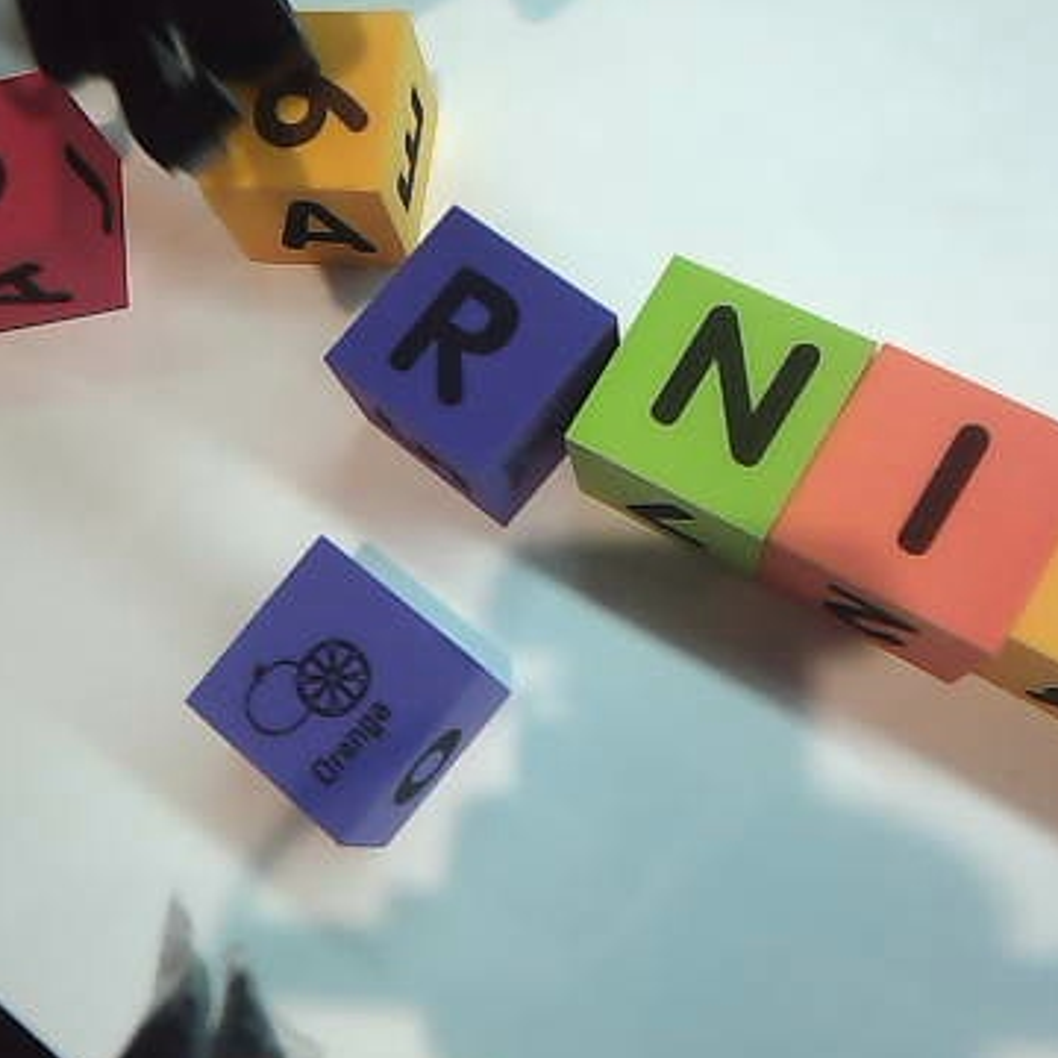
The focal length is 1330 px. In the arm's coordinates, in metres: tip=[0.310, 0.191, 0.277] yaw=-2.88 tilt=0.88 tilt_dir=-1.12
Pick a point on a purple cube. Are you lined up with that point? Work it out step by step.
Purple cube: at (474, 357)
Where the gripper would land if it went straight down: (544, 943)
Error right in the image ≈ -0.007 m
Error up in the image ≈ 0.135 m
Image right, in the arm's axes = (cos(yaw), sin(yaw)) = (cos(-2.88), sin(-2.88)) = (-0.966, -0.259)
Image up, in the arm's axes = (-sin(yaw), cos(yaw)) = (0.259, -0.966)
Move = error right · image right + error up · image up = -0.007 · (-0.966, -0.259) + 0.135 · (0.259, -0.966) = (0.042, -0.129) m
Goal = tip + move = (0.310, 0.191) + (0.042, -0.129) = (0.352, 0.062) m
Distance to move = √(0.042² + (-0.129)²) = 0.136 m
Lined up (within 0.02 m)? 0.136 ≥ 0.02, so no
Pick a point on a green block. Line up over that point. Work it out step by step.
Green block: at (721, 392)
Where the gripper would land if it went straight down: (544, 943)
Error right in the image ≈ 0.049 m
Error up in the image ≈ 0.122 m
Image right, in the arm's axes = (cos(yaw), sin(yaw)) = (cos(-2.88), sin(-2.88)) = (-0.966, -0.259)
Image up, in the arm's axes = (-sin(yaw), cos(yaw)) = (0.259, -0.966)
Move = error right · image right + error up · image up = 0.049 · (-0.966, -0.259) + 0.122 · (0.259, -0.966) = (-0.016, -0.131) m
Goal = tip + move = (0.310, 0.191) + (-0.016, -0.131) = (0.294, 0.060) m
Distance to move = √((-0.016)² + (-0.131)²) = 0.132 m
Lined up already (within 0.02 m)? 0.132 ≥ 0.02, so no
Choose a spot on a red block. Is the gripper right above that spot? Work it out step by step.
Red block: at (4, 186)
Where the gripper would land if it went straight down: (544, 943)
Error right in the image ≈ -0.138 m
Error up in the image ≈ 0.196 m
Image right, in the arm's axes = (cos(yaw), sin(yaw)) = (cos(-2.88), sin(-2.88)) = (-0.966, -0.259)
Image up, in the arm's axes = (-sin(yaw), cos(yaw)) = (0.259, -0.966)
Move = error right · image right + error up · image up = -0.138 · (-0.966, -0.259) + 0.196 · (0.259, -0.966) = (0.184, -0.154) m
Goal = tip + move = (0.310, 0.191) + (0.184, -0.154) = (0.494, 0.037) m
Distance to move = √(0.184² + (-0.154)²) = 0.240 m
Lined up (within 0.02 m)? 0.240 ≥ 0.02, so no
